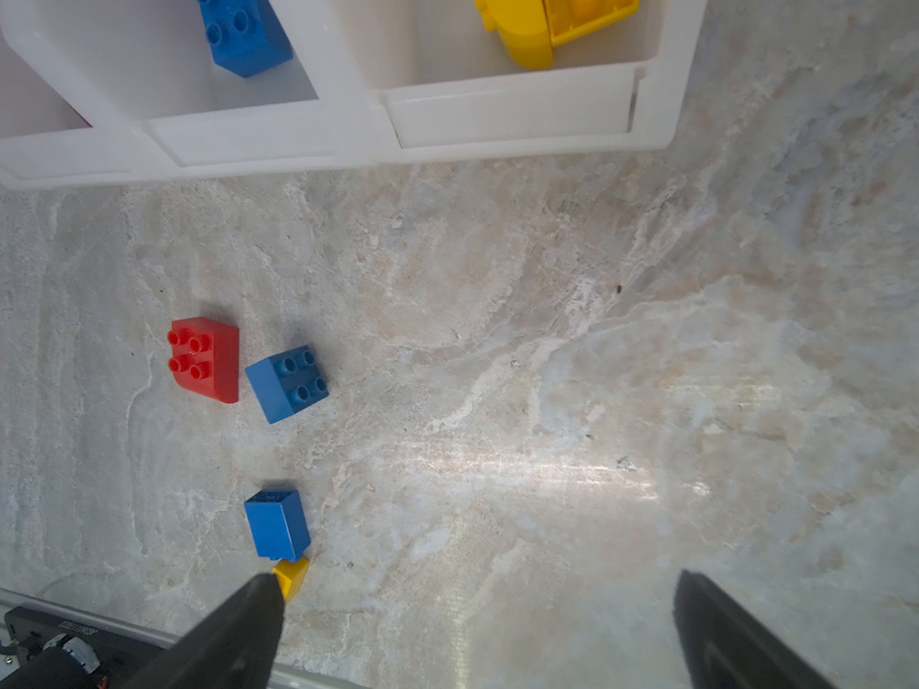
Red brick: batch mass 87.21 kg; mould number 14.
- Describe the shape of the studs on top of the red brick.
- The studs are short, round cylinders.
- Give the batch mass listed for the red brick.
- 87.21 kg
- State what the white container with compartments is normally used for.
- It is normally used for sorting and storing small items in separate sections.
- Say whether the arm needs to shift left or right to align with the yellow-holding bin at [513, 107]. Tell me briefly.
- The answer is right.
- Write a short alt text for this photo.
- Toy building bricks lie on a marbled surface beside a white divided container, seen from above between two dark gripper fingers.
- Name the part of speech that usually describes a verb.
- An adverb
